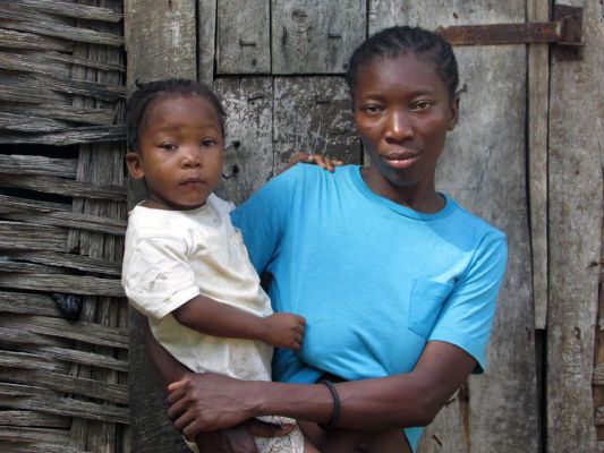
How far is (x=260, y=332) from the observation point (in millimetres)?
2447

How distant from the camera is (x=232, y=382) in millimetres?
2420

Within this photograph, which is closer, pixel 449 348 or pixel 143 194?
pixel 449 348

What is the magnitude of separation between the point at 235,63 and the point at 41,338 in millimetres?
1083

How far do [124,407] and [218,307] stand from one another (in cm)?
106

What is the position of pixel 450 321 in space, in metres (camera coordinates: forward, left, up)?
(2.56, -0.38, -0.24)

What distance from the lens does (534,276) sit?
3.34 m

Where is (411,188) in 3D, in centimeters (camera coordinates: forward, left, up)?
(273, -30, 10)

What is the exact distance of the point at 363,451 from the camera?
2.55m

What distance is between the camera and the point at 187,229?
2.43 m

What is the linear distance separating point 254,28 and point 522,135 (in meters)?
0.96

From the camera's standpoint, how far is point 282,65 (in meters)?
3.25

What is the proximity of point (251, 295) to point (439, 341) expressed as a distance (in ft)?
1.63

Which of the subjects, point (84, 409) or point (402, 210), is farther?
point (84, 409)

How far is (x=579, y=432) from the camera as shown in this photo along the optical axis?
3.37 m

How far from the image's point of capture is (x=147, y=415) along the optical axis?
10.5 feet

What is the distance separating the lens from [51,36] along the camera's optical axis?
315cm

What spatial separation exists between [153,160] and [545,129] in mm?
1466

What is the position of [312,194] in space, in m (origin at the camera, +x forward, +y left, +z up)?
(2.73, -0.03, 0.09)

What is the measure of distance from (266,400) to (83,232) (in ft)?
3.60
